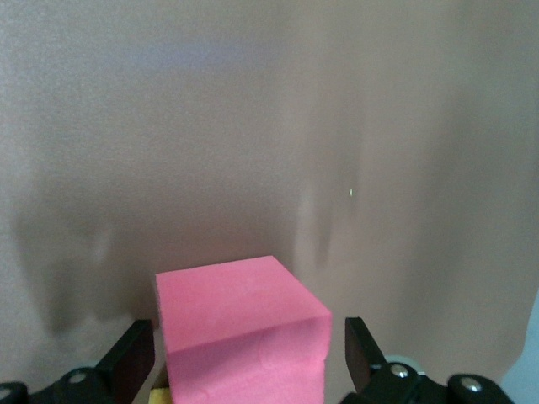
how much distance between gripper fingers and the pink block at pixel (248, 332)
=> roughly 2.3 in
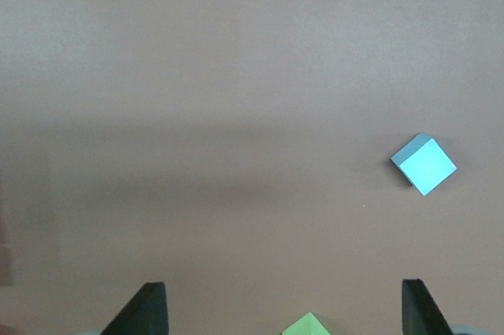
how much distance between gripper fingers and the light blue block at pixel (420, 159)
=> roughly 16.8 in
